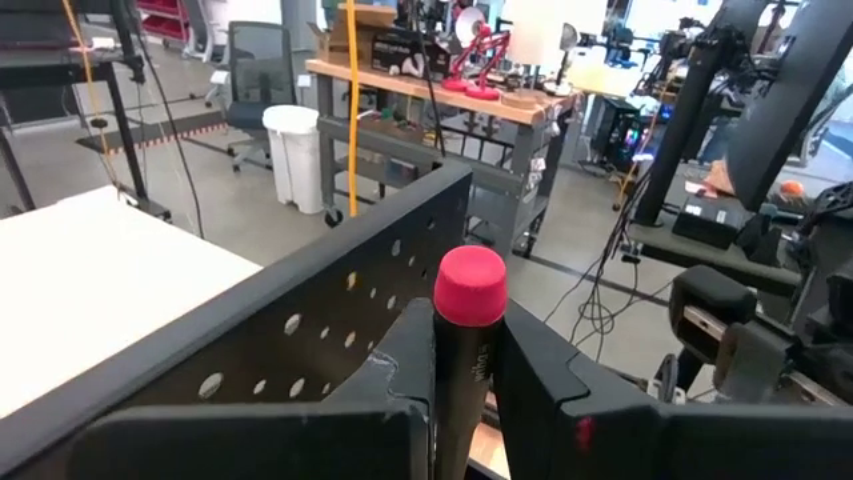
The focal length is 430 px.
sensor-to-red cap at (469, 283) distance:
8.6cm
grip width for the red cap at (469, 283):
1.5cm
